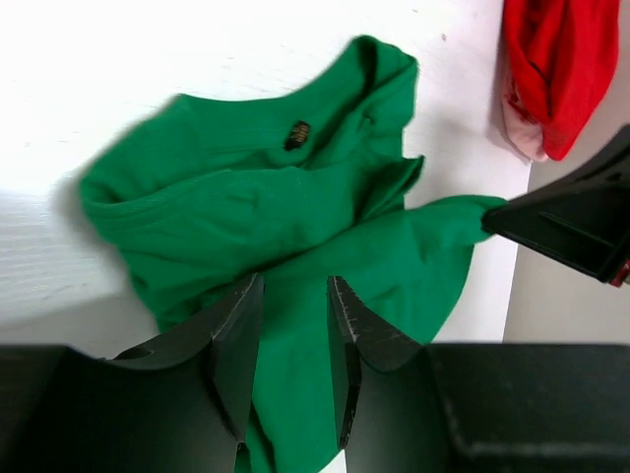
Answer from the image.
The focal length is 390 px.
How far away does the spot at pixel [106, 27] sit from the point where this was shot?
13.8 centimeters
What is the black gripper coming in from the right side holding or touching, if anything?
Its tip is at the edge of the green fabric and appears to be pinching it.
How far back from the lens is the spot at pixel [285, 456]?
20.8 centimeters
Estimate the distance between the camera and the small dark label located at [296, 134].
20.7 centimeters
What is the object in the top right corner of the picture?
A bunched-up piece of red fabric
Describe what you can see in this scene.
A crumpled piece of green fabric lies on a white surface, with black gripper fingers in front of it at the bottom of the picture. Another black gripper reaches in from the right and meets the edge of the green fabric. Some red fabric with a pale pinkish part is at the top right.
